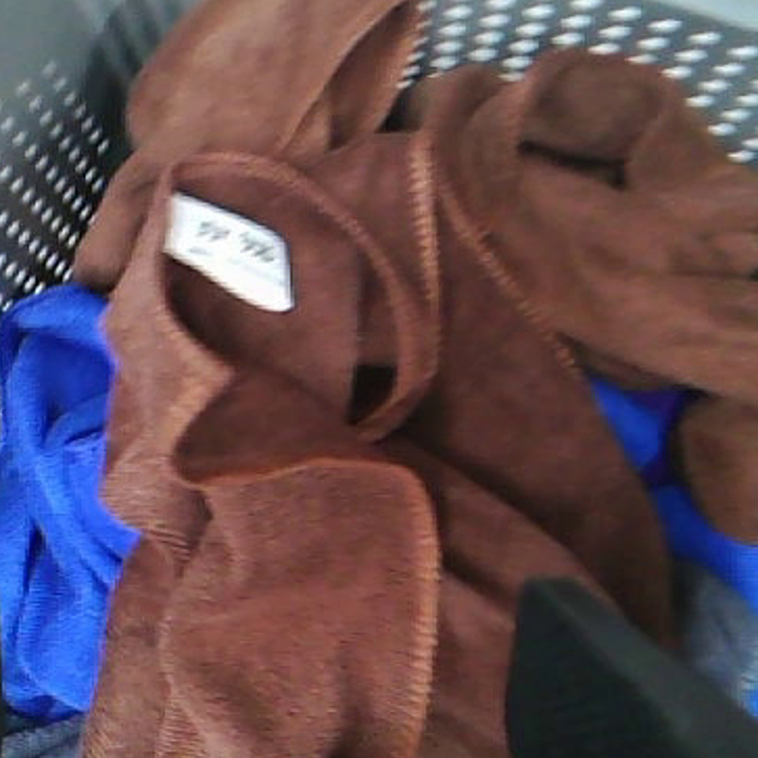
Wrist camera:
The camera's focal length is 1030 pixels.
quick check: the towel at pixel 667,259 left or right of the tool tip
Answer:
right
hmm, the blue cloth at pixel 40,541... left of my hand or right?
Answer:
left
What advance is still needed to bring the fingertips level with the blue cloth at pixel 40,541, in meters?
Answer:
0.16 meters
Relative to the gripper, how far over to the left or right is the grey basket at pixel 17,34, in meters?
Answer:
0.05 meters to the left
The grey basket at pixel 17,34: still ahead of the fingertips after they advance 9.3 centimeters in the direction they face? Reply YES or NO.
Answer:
YES
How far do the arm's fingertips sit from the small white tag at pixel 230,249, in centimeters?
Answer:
14 centimeters
